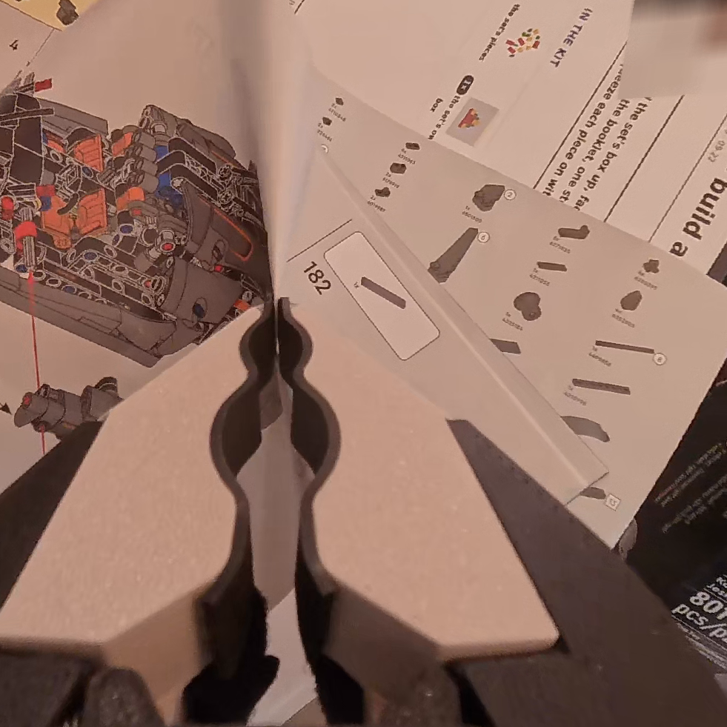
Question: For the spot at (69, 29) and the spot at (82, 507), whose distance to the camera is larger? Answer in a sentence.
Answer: I think the spot at (69, 29).

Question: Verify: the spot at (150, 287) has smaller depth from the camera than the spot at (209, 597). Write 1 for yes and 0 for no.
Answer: 0

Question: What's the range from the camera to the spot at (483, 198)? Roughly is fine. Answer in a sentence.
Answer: The camera is 25 centimeters from the spot at (483, 198).

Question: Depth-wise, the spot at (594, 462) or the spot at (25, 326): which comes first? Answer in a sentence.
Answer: The spot at (25, 326) is closest.

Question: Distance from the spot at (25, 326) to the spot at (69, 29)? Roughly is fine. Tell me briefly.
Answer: 10 centimeters

